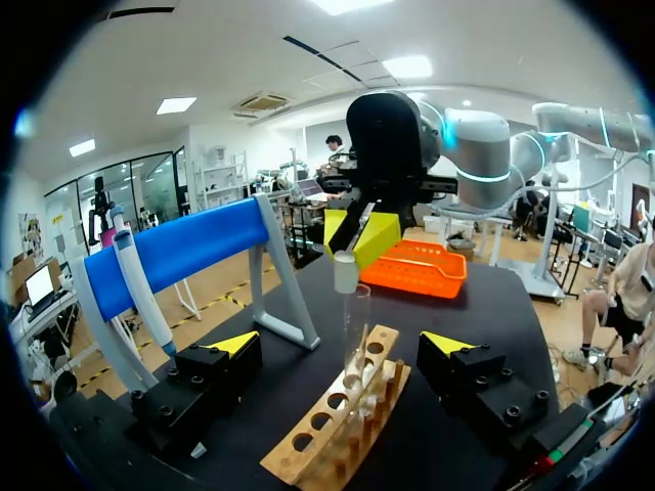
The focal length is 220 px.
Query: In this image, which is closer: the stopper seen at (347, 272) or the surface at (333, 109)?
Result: Of the two, the stopper seen at (347, 272) and the surface at (333, 109), the one nearest the camera is the stopper seen at (347, 272).
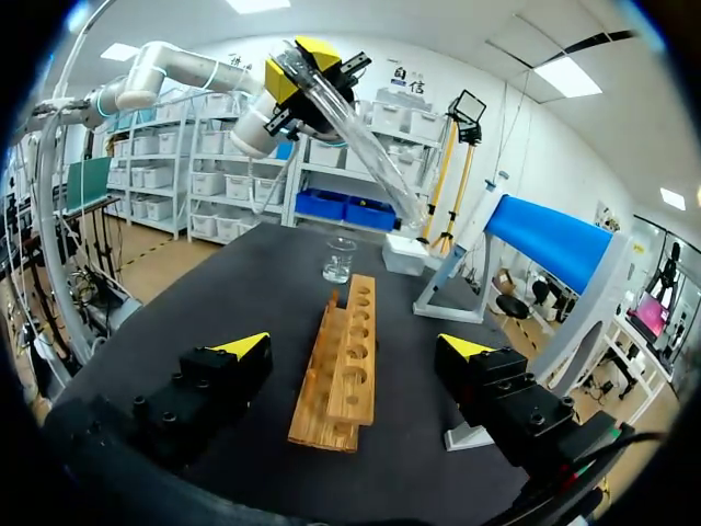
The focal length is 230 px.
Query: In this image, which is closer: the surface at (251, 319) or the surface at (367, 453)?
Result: Of the two, the surface at (251, 319) and the surface at (367, 453), the one nearest the camera is the surface at (367, 453).
